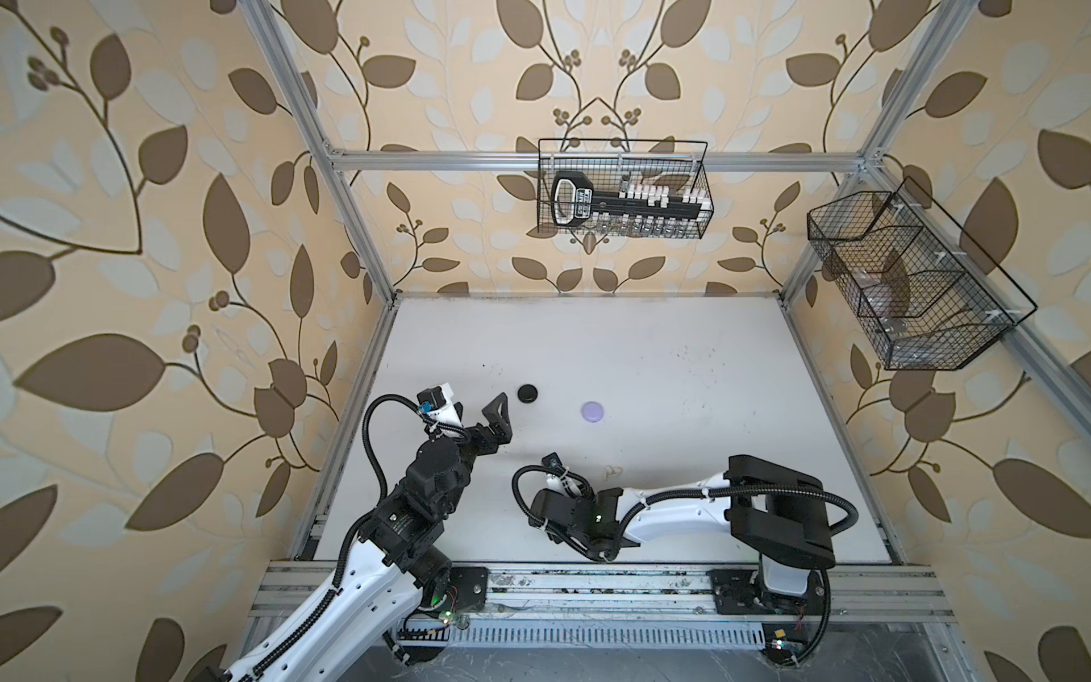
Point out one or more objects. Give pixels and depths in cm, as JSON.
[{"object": "black round earbud case", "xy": [527, 393], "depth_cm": 101.0}, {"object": "black tool in basket", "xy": [574, 202], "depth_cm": 85.2}]
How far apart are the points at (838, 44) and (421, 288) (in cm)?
112.1
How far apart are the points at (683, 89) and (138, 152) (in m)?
0.879
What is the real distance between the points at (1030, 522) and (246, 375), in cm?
125.0
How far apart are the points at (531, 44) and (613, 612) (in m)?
1.043
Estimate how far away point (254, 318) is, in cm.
74.9
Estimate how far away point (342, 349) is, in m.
1.020
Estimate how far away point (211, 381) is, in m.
0.646
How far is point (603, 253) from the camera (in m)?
1.145
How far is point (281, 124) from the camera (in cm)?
84.3
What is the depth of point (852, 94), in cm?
84.0
